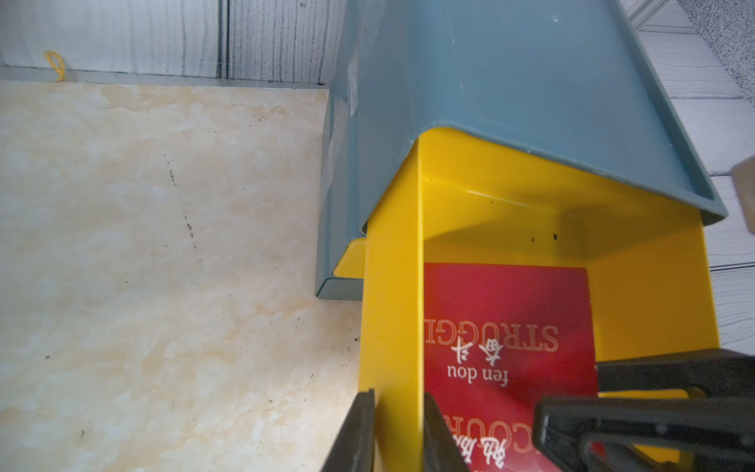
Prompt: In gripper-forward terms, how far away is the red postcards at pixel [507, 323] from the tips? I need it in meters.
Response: The red postcards at pixel [507, 323] is 0.041 m ahead.

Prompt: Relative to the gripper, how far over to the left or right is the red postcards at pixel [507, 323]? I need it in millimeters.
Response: That's 61 mm to the right.

